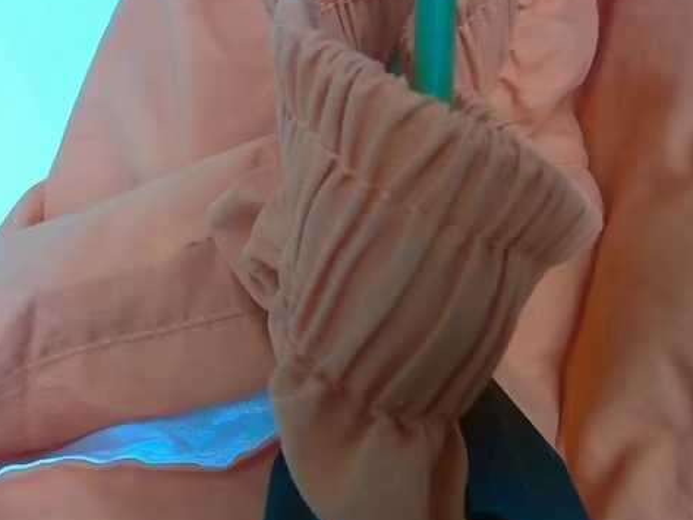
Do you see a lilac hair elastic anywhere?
no
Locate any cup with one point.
cup not visible
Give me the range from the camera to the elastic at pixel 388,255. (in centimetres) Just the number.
5.8
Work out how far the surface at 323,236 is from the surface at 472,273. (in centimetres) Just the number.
1.6
